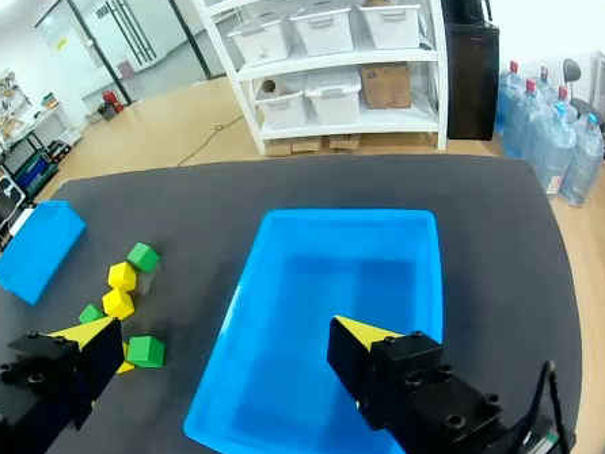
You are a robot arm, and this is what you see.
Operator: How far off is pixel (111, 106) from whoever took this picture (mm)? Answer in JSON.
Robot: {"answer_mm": 3288}
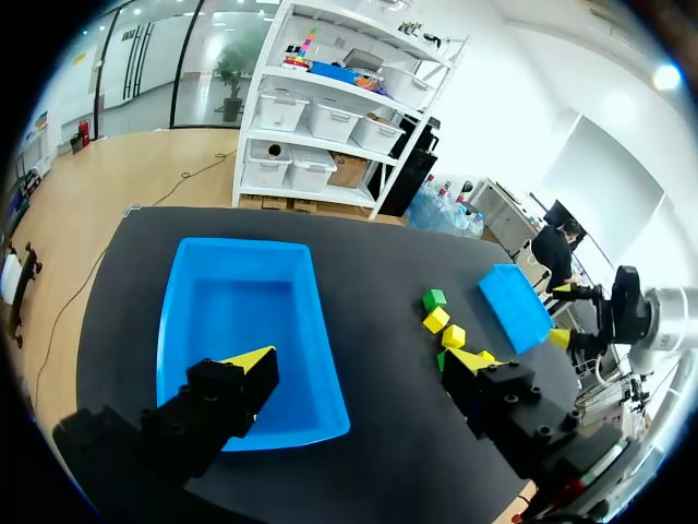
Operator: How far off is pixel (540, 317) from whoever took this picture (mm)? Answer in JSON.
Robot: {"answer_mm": 492}
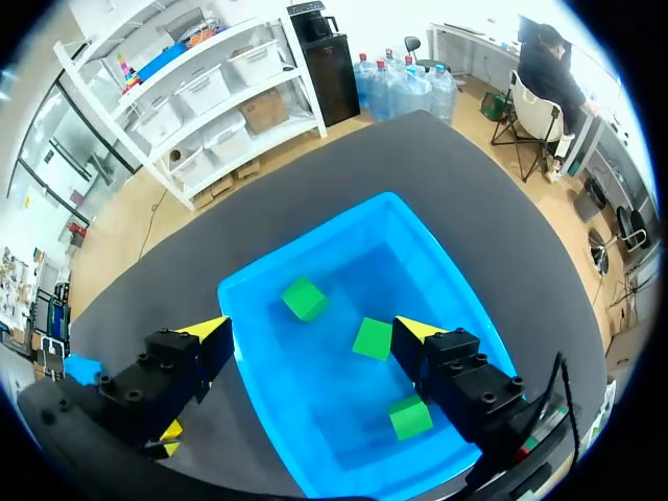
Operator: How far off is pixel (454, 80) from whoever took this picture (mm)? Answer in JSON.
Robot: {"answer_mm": 916}
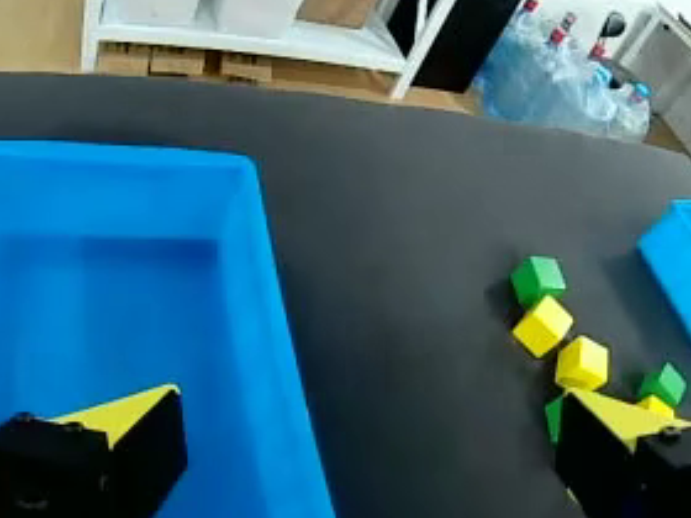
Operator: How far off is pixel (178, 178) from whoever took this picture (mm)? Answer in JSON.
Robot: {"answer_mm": 280}
